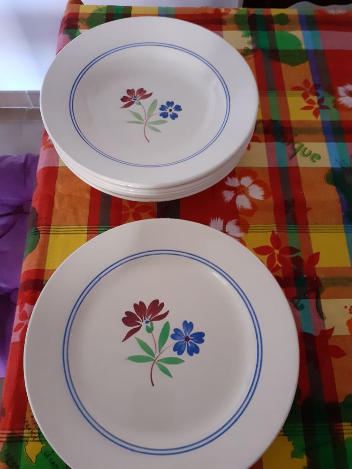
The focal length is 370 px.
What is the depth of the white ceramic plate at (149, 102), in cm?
41.4
